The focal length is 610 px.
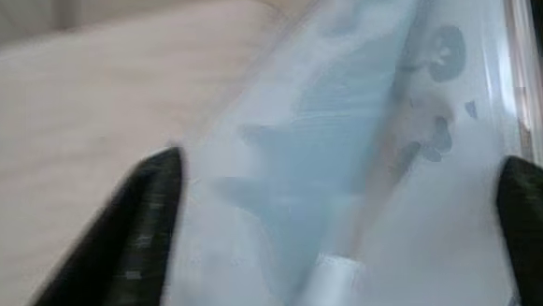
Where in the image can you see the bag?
(365, 128)

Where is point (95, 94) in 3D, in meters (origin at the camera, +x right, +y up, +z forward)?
(-0.100, 0.033, 0.352)

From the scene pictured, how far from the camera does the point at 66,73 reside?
0.361 m

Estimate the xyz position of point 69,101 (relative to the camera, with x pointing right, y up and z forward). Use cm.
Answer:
(-11.4, 2.9, 35.1)

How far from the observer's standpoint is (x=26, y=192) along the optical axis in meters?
0.326

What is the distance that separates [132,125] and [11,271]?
0.320ft

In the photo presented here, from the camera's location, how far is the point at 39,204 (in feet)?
1.055

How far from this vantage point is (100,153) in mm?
332

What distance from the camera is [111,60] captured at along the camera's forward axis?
1.186 ft

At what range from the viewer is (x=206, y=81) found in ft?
1.135

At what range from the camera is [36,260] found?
306 mm

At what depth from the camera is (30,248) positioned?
1.015 feet

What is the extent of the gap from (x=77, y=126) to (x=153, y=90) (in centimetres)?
4.7
